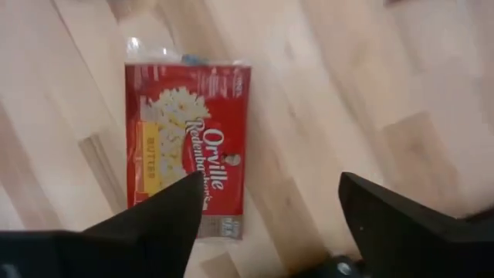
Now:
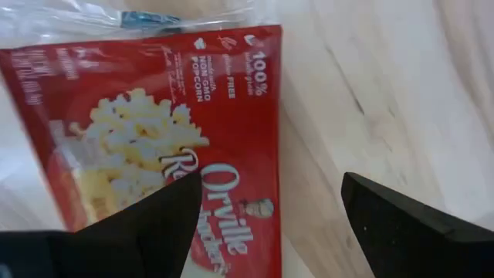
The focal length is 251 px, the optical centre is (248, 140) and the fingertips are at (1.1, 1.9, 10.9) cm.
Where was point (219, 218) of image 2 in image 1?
[210, 162]
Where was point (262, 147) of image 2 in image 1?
[237, 123]
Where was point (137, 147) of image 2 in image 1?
[176, 114]
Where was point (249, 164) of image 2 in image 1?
[229, 132]
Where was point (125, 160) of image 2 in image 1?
[169, 120]
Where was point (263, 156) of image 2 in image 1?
[237, 128]
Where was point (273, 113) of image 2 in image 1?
[243, 107]
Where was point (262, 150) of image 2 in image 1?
[236, 125]
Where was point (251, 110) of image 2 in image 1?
[233, 103]
